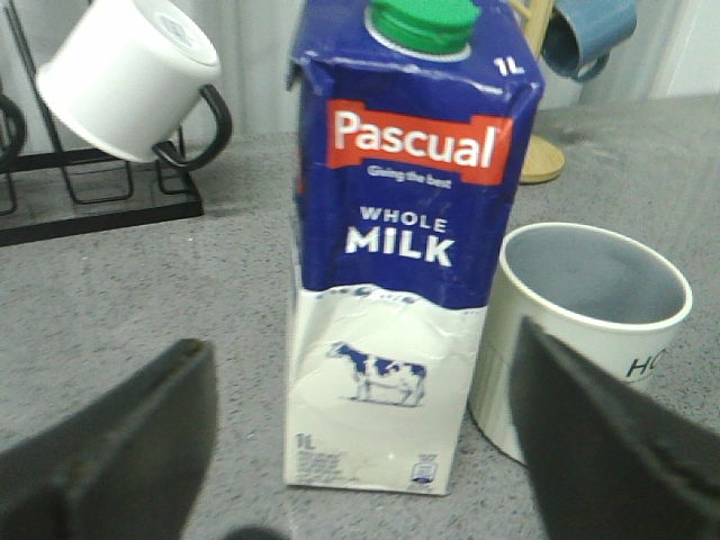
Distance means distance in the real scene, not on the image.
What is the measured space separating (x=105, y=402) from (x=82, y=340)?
278mm

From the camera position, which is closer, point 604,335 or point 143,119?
point 604,335

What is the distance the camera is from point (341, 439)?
234 millimetres

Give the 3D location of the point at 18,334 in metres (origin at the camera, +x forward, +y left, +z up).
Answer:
(0.327, 0.201, -0.053)

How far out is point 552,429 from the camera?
93mm

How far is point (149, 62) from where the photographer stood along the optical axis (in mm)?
348

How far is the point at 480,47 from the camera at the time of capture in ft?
0.554

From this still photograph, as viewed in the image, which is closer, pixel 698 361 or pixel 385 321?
pixel 385 321

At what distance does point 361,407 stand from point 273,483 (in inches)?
2.73

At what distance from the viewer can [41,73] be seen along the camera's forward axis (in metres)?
0.371

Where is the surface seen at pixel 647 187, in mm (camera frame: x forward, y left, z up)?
(568, -293, 59)

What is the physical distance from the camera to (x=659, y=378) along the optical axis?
1.099 feet

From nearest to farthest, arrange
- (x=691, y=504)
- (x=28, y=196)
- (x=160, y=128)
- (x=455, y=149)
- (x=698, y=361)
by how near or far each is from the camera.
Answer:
1. (x=691, y=504)
2. (x=455, y=149)
3. (x=698, y=361)
4. (x=160, y=128)
5. (x=28, y=196)

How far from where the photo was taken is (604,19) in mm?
513

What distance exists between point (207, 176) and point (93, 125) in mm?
156

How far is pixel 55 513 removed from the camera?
0.200 ft

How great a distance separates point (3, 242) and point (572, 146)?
574mm

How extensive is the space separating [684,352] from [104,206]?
1.431 ft

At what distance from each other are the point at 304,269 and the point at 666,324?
14.4 centimetres

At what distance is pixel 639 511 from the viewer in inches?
2.77

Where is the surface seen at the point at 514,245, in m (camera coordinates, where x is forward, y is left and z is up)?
(0.265, -0.074, 0.000)

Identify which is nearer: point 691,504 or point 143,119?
point 691,504

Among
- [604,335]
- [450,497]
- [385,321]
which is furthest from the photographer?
[450,497]
